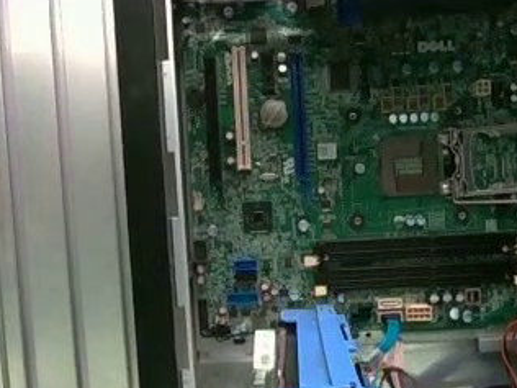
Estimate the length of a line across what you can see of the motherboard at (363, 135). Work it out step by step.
Physical span ~ 21.4 cm
Edges: (360, 24), (370, 326)
Span in the image = sqrt((370 - 360)**2 + (326 - 24)**2) = 302 px
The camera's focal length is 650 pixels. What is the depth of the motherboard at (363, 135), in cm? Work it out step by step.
Depth = focal length * physical span / span in the image = 650 * 21.4 / 302 = 46.1 cm
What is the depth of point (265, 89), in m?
0.453
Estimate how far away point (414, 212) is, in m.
0.461
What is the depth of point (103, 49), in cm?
48.1
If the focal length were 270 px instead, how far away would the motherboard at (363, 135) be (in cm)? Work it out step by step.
Depth = focal length * physical span / span in the image = 270 * 21.4 / 302 = 19.1 cm
